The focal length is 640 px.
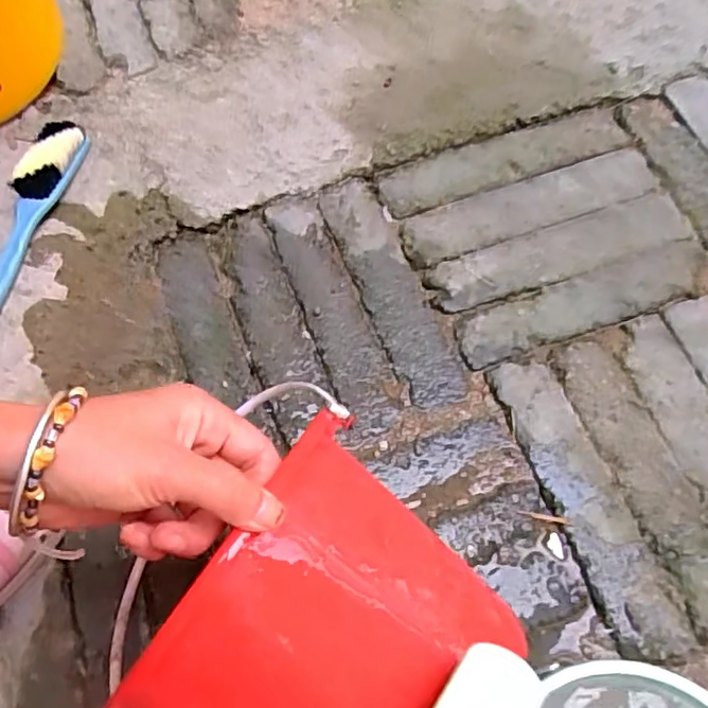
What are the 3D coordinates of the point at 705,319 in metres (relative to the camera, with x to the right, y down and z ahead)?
(0.293, -0.028, 0.552)

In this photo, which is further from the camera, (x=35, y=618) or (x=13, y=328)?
(x=13, y=328)

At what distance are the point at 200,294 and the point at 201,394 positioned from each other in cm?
28.4

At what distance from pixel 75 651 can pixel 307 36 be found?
2.013 feet

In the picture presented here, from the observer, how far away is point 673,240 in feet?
1.92

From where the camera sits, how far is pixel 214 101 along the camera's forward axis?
64.7cm

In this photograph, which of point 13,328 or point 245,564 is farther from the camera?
point 13,328

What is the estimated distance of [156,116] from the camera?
644mm

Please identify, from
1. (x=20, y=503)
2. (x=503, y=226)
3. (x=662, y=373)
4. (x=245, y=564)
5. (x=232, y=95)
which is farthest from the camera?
(x=232, y=95)

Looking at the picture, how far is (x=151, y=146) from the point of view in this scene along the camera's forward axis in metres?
0.62

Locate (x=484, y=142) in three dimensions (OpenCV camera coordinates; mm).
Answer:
(124, -201, 621)

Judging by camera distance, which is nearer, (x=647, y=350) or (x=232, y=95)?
(x=647, y=350)

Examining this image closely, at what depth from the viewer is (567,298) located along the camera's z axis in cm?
56.4

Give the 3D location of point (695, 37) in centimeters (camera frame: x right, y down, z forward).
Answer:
(34.6, -32.1, 67.3)

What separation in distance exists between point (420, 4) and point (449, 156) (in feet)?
0.67

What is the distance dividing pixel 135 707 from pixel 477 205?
478mm

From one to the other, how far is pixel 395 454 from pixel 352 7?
1.637 ft

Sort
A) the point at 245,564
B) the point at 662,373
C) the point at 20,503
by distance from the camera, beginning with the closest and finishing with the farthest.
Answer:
the point at 20,503, the point at 245,564, the point at 662,373

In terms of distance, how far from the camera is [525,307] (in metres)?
0.56

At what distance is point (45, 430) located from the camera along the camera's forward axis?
245 millimetres

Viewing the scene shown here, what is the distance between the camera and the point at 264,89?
64.5cm

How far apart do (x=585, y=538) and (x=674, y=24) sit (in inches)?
21.18

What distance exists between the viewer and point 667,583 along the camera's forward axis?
465 millimetres
